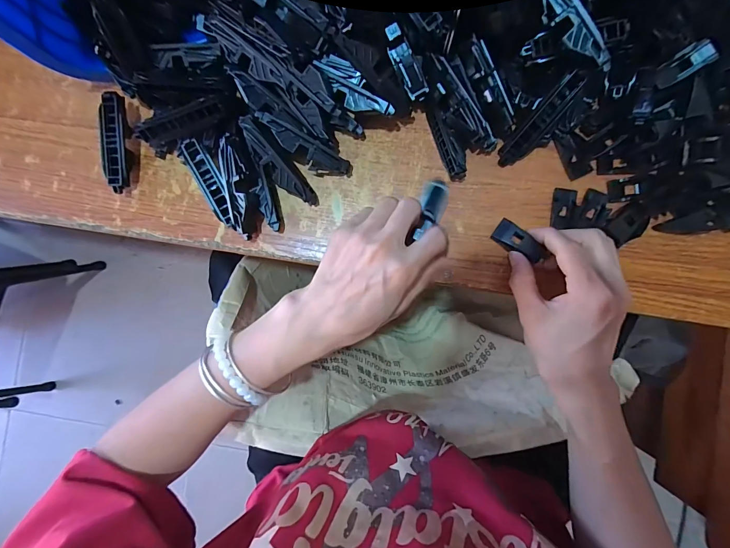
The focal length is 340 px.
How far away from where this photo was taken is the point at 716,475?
303 millimetres

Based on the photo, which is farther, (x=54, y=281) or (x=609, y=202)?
(x=54, y=281)

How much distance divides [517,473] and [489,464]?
28mm

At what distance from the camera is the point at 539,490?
0.340 m

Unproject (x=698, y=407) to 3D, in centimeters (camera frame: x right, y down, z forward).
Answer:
(32.9, 13.1, 33.6)

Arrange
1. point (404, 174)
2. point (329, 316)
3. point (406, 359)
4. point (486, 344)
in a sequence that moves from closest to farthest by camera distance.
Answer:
point (329, 316)
point (404, 174)
point (486, 344)
point (406, 359)

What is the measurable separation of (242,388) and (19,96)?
337 millimetres

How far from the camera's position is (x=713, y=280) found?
276 millimetres

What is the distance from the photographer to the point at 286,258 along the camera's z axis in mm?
299

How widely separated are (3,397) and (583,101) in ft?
3.973

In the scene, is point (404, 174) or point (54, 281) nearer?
point (404, 174)

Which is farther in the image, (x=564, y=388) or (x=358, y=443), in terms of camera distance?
(x=358, y=443)

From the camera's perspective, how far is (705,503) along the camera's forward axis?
315 mm

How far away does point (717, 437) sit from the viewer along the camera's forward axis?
30.7 cm

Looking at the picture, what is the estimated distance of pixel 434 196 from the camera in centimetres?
27.9

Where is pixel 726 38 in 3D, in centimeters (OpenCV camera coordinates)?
(27.2, -17.7, 25.3)

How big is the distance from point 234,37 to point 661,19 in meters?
0.327

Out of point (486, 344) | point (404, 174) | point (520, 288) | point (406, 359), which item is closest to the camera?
point (520, 288)

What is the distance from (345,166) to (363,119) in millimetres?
47

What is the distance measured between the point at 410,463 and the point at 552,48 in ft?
1.124

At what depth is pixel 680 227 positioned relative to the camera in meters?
0.273

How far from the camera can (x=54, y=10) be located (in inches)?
10.51

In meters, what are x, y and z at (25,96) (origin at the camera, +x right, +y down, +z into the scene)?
(-0.307, -0.161, 0.307)
